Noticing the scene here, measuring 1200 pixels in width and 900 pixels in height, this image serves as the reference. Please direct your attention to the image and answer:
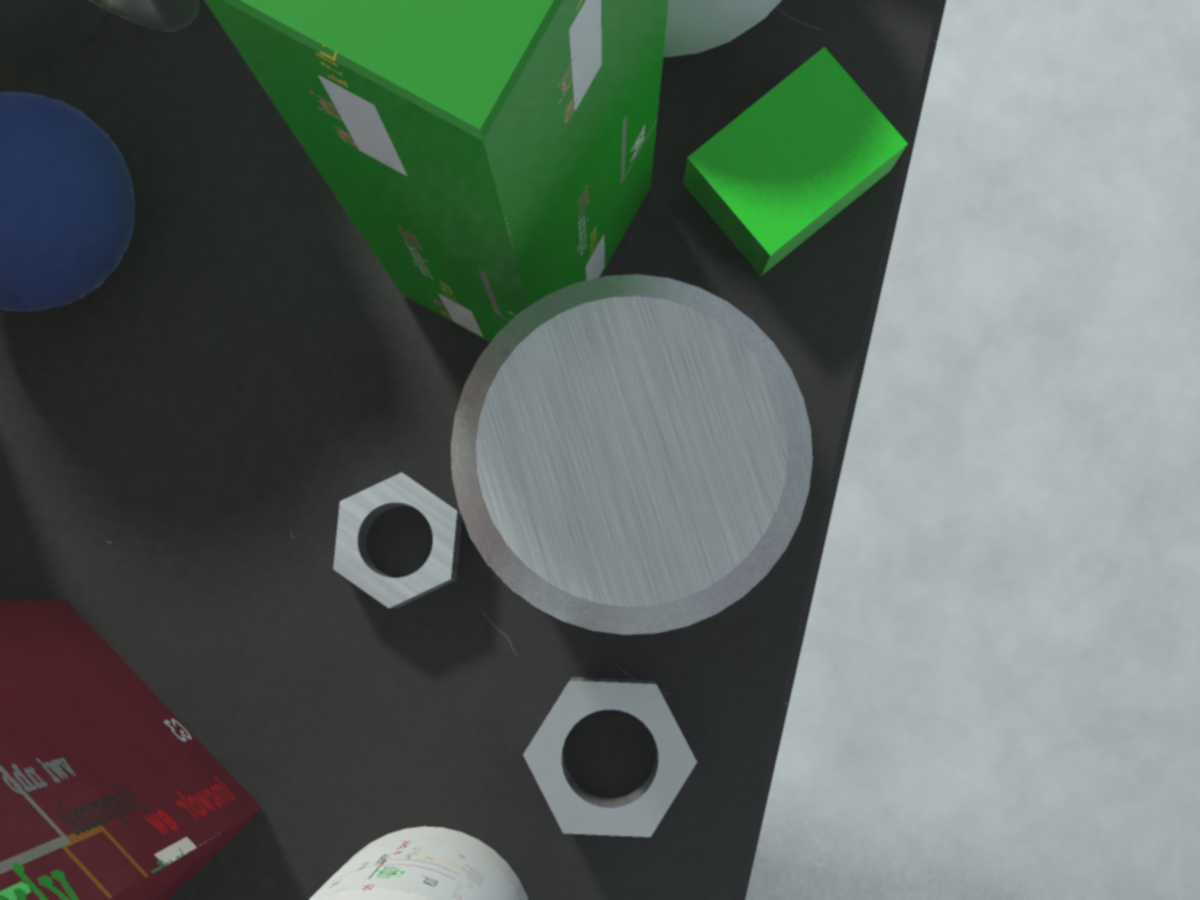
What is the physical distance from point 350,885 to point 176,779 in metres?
0.06

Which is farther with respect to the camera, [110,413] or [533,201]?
[110,413]

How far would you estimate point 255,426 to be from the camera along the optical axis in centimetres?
36.9

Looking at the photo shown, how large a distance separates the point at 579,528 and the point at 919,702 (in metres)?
0.78

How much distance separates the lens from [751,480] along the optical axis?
0.23m

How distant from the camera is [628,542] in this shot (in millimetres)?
232

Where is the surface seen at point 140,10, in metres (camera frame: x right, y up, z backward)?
(-0.098, 0.094, -0.346)

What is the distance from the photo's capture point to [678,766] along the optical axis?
345 mm

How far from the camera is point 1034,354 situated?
1.00 meters

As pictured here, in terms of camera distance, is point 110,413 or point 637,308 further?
point 110,413

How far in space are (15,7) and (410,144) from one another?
0.18 meters

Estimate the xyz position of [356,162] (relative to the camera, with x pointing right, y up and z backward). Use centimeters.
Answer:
(-3.6, 4.3, -24.0)

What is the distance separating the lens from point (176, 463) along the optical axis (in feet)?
1.21

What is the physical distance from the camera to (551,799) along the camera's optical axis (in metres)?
0.34

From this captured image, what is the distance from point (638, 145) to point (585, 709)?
0.12 meters

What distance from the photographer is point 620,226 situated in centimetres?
35.7

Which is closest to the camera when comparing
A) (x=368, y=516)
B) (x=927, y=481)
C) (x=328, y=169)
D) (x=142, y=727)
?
(x=328, y=169)

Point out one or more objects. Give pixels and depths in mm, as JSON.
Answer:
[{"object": "nut", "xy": [628, 808], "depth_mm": 344}]
